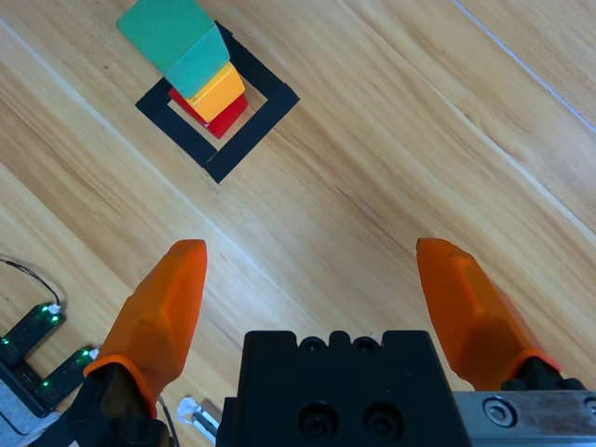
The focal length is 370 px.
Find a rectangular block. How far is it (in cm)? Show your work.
Location: (203, 60)
Opposite edges: (176, 88), (223, 42)
Span in pixels = sqrt((223 - 176)**2 + (88 - 42)**2) = 66 px
Real span ~ 3.9 cm
Distance = focal length * real span / span in pixels = 370 * 3.9 / 66 = 21.9 cm
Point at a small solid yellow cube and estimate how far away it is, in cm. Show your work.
Location: (222, 90)
Opposite edges: (197, 113), (238, 75)
Span in pixels = sqrt((238 - 197)**2 + (113 - 75)**2) = 56 px
Real span ~ 3.8 cm
Distance = focal length * real span / span in pixels = 370 * 3.8 / 56 = 25.1 cm
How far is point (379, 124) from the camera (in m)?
0.31
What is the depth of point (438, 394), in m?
0.07
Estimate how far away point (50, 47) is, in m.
0.32
